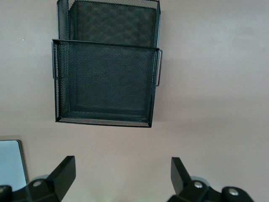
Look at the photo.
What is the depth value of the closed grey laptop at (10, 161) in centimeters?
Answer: 58.3
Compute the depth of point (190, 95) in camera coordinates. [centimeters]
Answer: 56.0
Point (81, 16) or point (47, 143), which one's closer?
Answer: point (81, 16)
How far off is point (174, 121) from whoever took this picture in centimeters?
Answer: 57.9
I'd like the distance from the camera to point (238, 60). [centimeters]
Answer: 54.1
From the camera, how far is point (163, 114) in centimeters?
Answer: 57.1
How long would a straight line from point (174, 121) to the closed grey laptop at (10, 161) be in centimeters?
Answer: 61.0
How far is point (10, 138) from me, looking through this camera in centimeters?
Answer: 57.1
